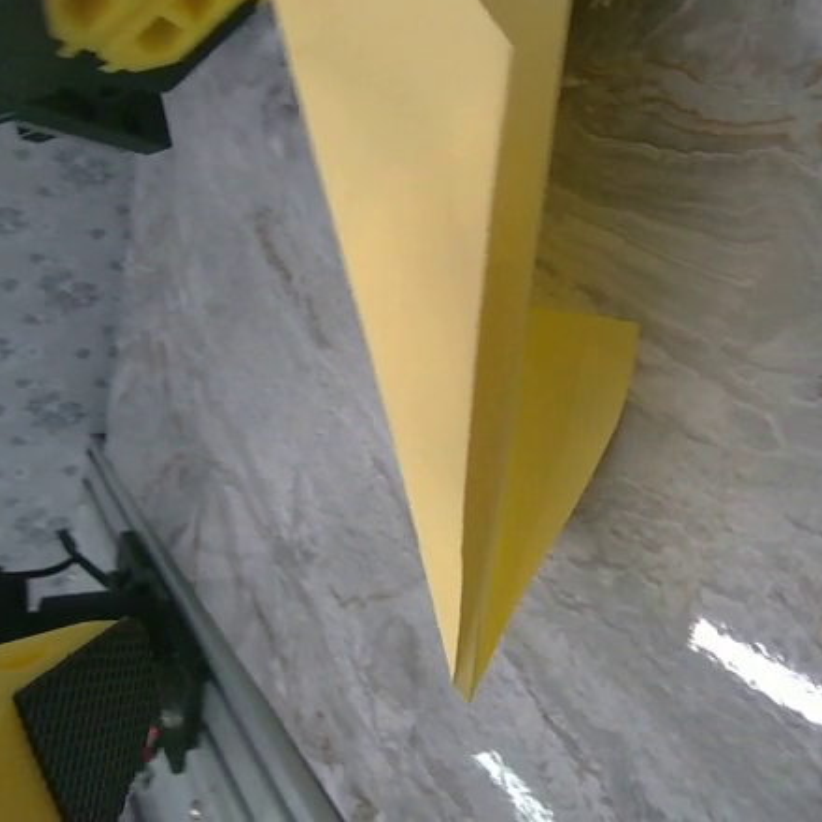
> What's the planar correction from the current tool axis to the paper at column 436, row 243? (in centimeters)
left 1.2 cm, then up 3.6 cm
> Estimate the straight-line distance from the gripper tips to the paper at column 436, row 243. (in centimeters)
approx. 7.4 cm
